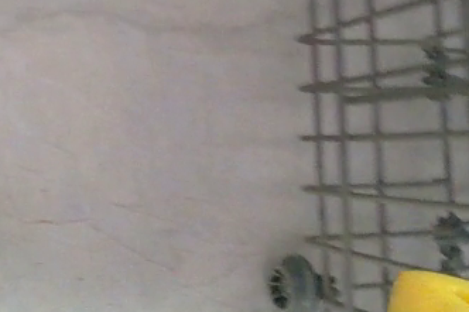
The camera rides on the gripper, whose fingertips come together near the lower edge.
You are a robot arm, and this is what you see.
What's the left-right separation from the fingertips to the dish rack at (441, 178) (m)?
0.202 metres to the right
Would a 0.54 metres advance of the TCP along its approach vector fall short of the dish rack?
no
